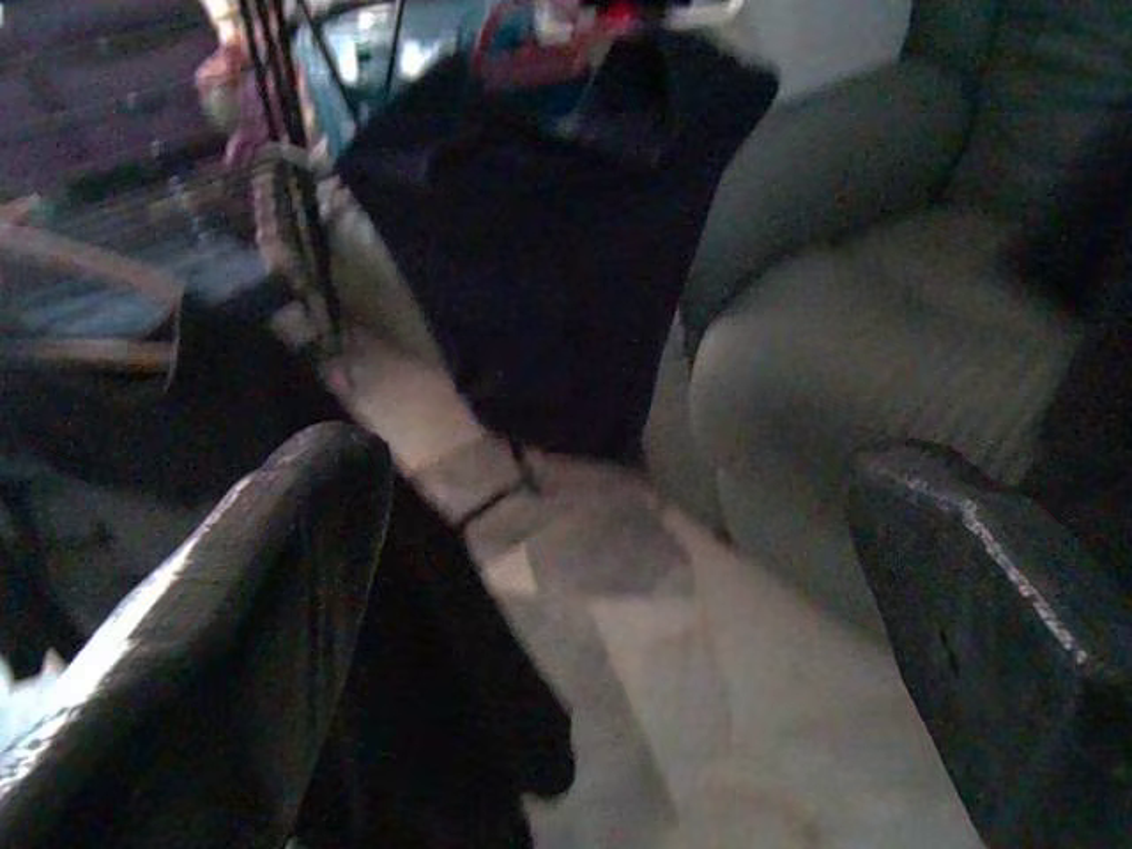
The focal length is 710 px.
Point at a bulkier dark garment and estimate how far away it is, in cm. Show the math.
Position in the image: (469, 160)
Edge pixels: (355, 139), (686, 269)
Span in pixels = √((686 - 355)² + (269 - 139)²) = 356 px
Real span ≈ 27.3 cm
Distance from the camera = focal length · real span / span in pixels = 710 · 27.3 / 356 = 54.4 cm
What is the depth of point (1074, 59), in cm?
78.2
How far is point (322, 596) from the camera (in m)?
0.076
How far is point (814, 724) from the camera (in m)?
0.786
